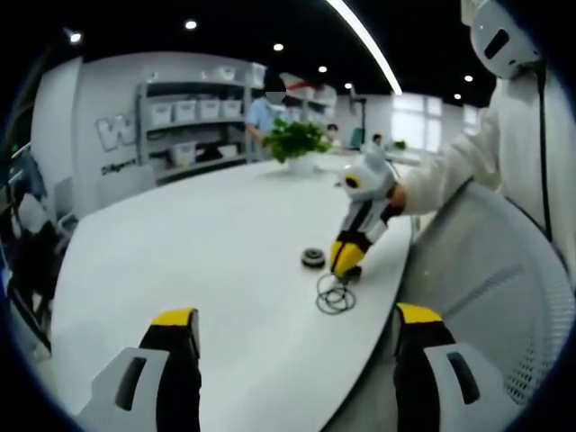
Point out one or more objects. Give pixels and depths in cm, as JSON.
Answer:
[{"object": "metal wheel", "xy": [312, 256], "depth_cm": 31.6}]

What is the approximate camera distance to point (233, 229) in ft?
1.455

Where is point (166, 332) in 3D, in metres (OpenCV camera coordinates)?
(-0.062, 0.055, 0.067)

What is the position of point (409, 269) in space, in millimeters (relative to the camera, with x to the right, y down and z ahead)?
(234, 97, 322)

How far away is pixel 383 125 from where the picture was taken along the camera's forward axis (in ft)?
13.853

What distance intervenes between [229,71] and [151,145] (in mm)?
1442

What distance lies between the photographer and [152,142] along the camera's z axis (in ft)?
6.217

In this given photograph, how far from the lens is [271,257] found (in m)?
0.347

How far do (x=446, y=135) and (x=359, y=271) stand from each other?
5.251 meters

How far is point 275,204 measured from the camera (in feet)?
1.962

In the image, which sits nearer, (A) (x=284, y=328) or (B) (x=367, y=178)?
(A) (x=284, y=328)

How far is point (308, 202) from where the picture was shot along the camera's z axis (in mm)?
616

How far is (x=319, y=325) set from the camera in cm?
21.4

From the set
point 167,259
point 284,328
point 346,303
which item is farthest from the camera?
point 167,259

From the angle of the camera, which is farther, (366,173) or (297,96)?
(297,96)

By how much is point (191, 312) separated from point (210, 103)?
2.490 m

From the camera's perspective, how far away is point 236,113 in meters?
2.178

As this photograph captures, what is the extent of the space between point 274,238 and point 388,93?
5542 millimetres
